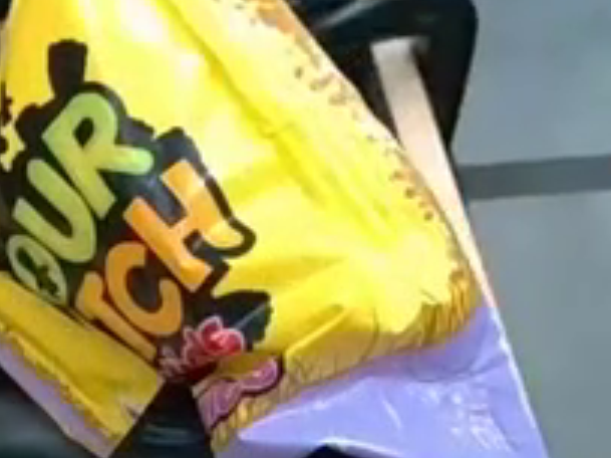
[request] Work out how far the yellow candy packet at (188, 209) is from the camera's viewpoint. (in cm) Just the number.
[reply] 9.4
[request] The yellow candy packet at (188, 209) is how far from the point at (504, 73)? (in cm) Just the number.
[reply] 169.7
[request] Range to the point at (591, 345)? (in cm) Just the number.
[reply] 139.0
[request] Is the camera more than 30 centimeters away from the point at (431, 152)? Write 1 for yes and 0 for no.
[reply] 1
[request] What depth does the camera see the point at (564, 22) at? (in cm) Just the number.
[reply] 183.6
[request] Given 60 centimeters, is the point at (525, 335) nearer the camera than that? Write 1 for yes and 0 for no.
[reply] 0
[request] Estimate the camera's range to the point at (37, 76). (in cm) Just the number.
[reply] 9.8
